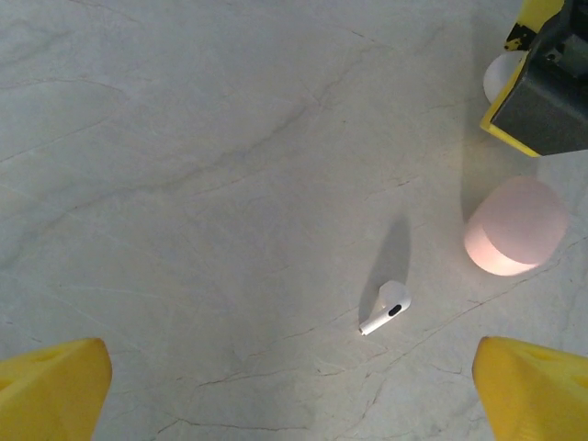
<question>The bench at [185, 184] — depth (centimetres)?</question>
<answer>20.1 centimetres</answer>
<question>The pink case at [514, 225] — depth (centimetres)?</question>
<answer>18.9 centimetres</answer>
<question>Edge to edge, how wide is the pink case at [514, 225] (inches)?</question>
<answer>2.3 inches</answer>
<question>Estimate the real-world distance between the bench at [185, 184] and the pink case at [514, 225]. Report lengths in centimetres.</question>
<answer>17.9 centimetres</answer>
